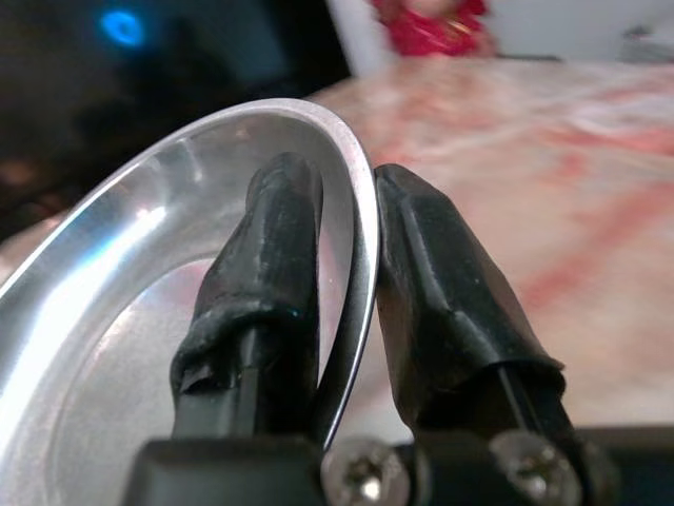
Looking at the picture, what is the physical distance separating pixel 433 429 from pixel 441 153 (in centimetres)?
35.8

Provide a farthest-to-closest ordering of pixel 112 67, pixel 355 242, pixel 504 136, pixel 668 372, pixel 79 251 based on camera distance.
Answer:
pixel 112 67 > pixel 504 136 > pixel 79 251 > pixel 668 372 > pixel 355 242

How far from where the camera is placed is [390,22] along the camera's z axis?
0.973 m

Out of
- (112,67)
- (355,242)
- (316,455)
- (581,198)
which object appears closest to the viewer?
(316,455)

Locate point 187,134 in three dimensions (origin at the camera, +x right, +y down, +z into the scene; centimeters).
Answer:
(-6.2, -4.7, 18.2)

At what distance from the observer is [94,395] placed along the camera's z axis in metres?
0.166

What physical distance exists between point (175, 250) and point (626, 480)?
0.180m

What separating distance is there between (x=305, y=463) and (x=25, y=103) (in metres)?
1.077

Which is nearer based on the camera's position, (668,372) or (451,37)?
(668,372)

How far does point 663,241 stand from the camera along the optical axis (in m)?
0.216

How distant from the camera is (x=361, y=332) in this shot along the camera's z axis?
2.79 inches

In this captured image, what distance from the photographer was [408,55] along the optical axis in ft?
3.305

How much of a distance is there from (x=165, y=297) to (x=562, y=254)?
204 mm

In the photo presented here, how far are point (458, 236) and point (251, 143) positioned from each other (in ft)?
0.392

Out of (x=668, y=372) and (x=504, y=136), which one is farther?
(x=504, y=136)

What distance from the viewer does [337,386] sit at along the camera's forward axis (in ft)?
0.227

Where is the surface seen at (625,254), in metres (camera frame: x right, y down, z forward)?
(0.150, 0.006, 0.217)

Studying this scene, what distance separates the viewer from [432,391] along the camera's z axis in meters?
0.064

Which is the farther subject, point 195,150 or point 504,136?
point 504,136

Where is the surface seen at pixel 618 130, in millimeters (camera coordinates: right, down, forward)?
(219, -87, 326)

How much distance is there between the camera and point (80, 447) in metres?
0.151

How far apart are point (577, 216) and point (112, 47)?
37.12 inches

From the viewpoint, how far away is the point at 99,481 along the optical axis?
0.138 metres
